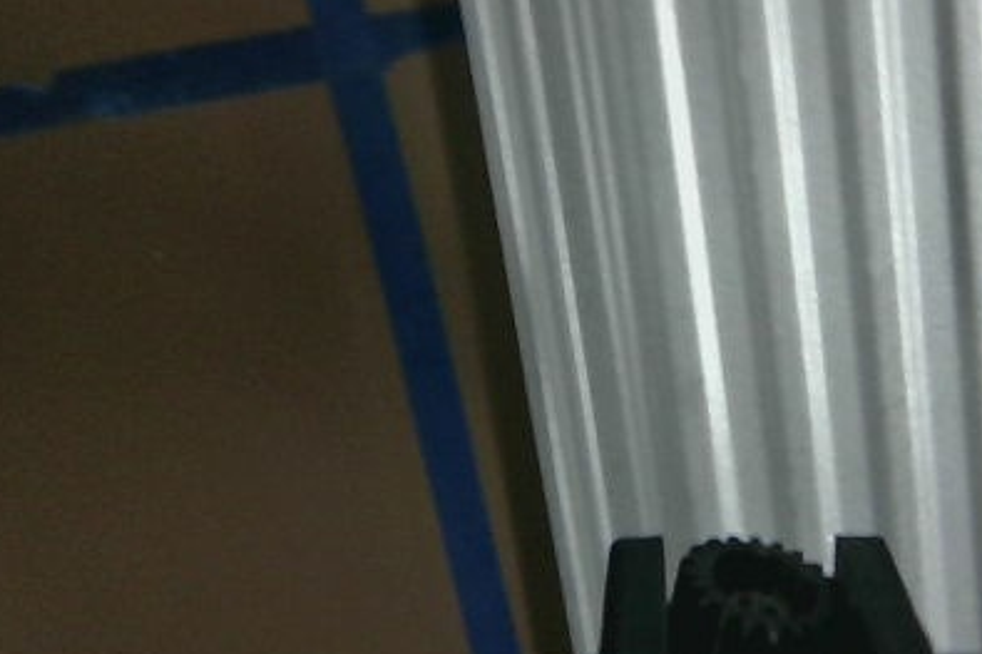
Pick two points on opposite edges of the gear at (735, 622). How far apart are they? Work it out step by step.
True span ≈ 2.0 cm
Endpoints: (668, 615), (836, 634)
Span in pixels = √((836 - 668)² + (634 - 615)²) = 169 px
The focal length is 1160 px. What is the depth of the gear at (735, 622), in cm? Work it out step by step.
Distance = focal length × true span / span in pixels = 1160 × 2.0 / 169 = 13.7 cm
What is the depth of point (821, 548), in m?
0.239
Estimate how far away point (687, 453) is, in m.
0.233
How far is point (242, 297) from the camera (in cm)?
22.0
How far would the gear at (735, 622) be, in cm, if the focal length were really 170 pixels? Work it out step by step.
Distance = focal length × true span / span in pixels = 170 × 2.0 / 169 = 2.0 cm
